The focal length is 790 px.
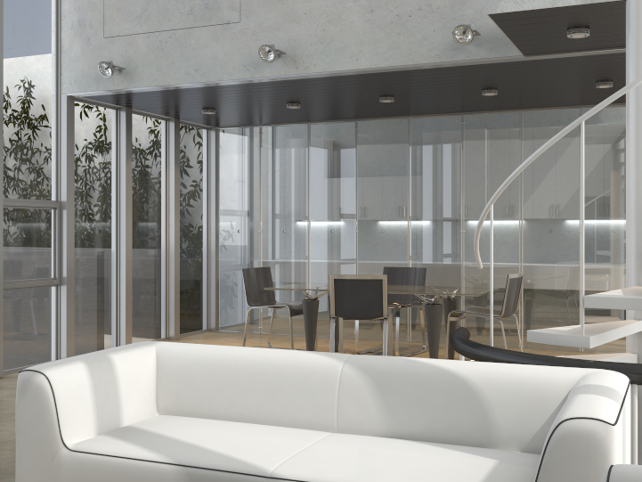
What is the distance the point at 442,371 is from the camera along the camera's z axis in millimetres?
3573

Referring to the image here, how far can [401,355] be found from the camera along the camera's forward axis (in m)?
8.41

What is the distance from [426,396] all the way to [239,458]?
0.88 meters

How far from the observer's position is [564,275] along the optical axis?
8.63 metres

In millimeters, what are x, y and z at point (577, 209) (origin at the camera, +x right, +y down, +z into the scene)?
(2817, -342, 8558)

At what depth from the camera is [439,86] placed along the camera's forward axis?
7446 millimetres

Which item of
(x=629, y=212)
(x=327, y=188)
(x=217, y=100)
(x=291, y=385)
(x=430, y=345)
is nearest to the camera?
(x=291, y=385)

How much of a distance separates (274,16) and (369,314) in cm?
284

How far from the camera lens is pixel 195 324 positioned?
406 inches

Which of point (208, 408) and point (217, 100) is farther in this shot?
point (217, 100)

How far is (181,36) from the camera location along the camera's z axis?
743 centimetres

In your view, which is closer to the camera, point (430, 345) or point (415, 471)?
point (415, 471)

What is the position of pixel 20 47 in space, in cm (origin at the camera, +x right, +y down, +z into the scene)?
(-285, -184, 761)

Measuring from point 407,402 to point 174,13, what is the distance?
5133 mm

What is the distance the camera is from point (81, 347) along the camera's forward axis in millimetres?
8392

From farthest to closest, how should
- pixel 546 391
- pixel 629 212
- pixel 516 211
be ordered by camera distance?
1. pixel 516 211
2. pixel 629 212
3. pixel 546 391

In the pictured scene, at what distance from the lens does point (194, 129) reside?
33.6 ft

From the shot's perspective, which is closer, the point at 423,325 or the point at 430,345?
the point at 430,345

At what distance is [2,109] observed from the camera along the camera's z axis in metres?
7.27

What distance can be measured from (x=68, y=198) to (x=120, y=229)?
3.11 ft

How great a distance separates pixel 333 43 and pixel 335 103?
1.72 meters

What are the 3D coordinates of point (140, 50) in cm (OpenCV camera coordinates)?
(-173, -183, 763)

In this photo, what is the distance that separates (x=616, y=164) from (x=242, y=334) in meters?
5.01
